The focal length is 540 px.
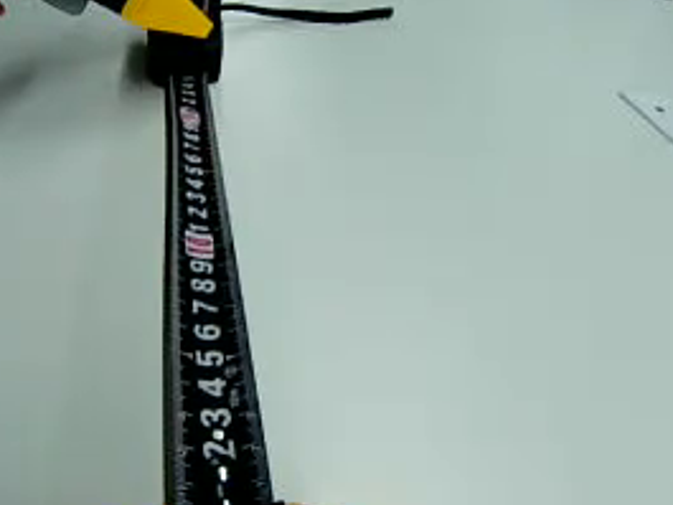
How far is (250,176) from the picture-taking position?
0.768 ft

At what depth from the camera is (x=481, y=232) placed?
219 millimetres

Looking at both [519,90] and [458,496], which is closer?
[458,496]

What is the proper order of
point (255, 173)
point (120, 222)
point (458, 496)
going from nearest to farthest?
point (458, 496), point (120, 222), point (255, 173)

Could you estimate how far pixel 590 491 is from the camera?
5.41 inches

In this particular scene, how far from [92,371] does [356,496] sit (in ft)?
0.29

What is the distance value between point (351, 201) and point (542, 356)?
0.331ft

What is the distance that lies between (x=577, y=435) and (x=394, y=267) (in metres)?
0.09

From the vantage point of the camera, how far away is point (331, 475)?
13.7cm

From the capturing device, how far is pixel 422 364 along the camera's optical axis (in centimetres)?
16.7

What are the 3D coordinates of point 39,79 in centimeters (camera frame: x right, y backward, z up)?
(-19.3, -30.4, 11.8)

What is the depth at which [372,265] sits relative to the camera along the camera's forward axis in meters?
0.20

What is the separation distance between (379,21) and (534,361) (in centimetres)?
32.9

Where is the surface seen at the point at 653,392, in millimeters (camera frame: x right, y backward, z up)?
(117, -165, -48)

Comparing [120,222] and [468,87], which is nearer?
[120,222]

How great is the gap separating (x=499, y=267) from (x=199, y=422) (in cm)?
12.9

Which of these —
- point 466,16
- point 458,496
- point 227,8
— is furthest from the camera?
point 466,16

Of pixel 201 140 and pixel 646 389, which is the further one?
pixel 201 140

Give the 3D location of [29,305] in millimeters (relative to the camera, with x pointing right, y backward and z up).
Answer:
(-108, -167, -19)

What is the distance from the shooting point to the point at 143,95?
28.9 cm

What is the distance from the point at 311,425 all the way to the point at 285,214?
0.312 ft

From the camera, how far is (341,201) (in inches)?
8.89

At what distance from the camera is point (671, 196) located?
26.1cm
